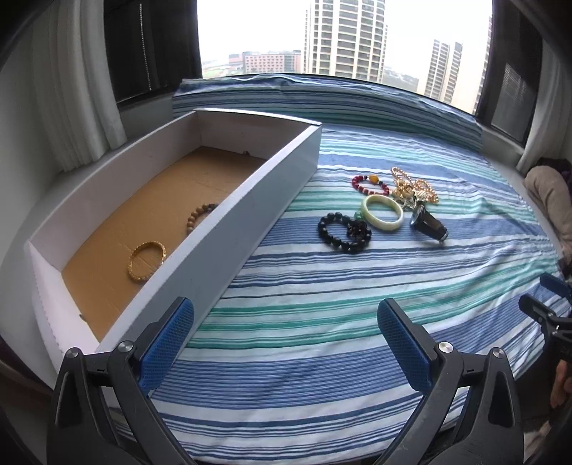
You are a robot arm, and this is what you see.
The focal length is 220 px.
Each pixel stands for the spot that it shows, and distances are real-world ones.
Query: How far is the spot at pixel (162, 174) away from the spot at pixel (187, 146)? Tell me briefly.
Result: 9.7 centimetres or so.
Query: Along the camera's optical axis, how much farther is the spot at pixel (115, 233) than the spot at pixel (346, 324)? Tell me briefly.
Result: Looks like 8.0 centimetres.
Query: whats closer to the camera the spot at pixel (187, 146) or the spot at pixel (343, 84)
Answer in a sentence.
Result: That would be the spot at pixel (187, 146).
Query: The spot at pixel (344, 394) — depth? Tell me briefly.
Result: Somewhere near 17.7 centimetres.
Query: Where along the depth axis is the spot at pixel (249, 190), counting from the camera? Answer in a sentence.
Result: Its depth is about 22.4 centimetres.
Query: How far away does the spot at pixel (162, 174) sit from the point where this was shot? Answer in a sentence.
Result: I'd estimate 42.5 centimetres.
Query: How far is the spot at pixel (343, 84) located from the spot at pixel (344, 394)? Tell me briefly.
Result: 77.0 centimetres
